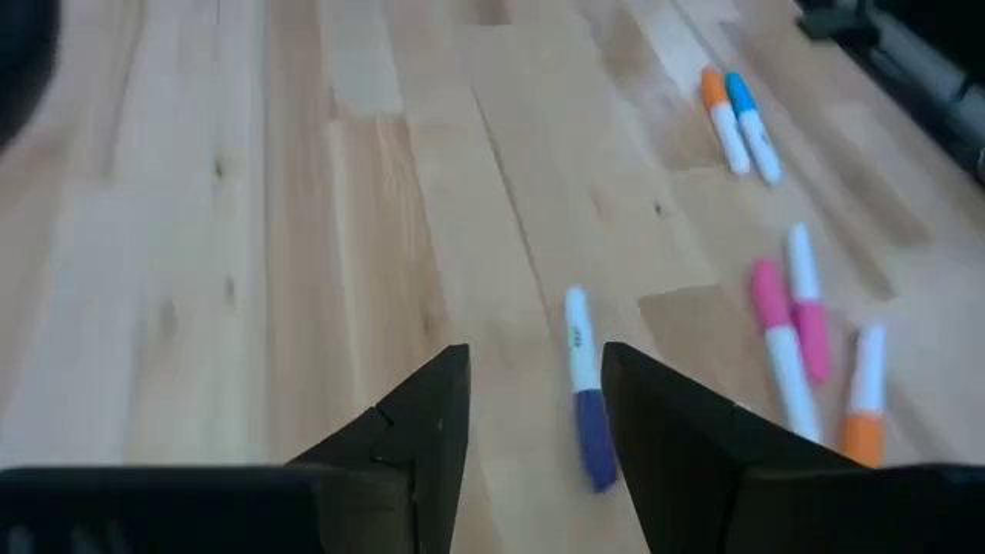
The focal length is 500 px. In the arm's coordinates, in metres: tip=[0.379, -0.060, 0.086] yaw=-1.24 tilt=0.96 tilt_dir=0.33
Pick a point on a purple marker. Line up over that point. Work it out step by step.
Purple marker: pixel (584, 390)
Where the gripper would land: (520, 477)
Offset right in the picture ≈ 0.026 m
Offset up in the picture ≈ 0.032 m
Picture right, in the arm's axes = (cos(yaw), sin(yaw)) = (cos(-1.24), sin(-1.24)) = (0.325, -0.946)
Picture up, in the arm's axes = (-sin(yaw), cos(yaw)) = (0.946, 0.325)
Move = offset right × picture right + offset up × picture up = 0.026 × (0.325, -0.946) + 0.032 × (0.946, 0.325) = (0.039, -0.014) m
Target = tip + move = (0.379, -0.060) + (0.039, -0.014) = (0.418, -0.074) m
Length of the move = √(0.039² + (-0.014)²) = 0.041 m
Lined up before moving (within 0.02 m)? 0.041 ≥ 0.02, so no
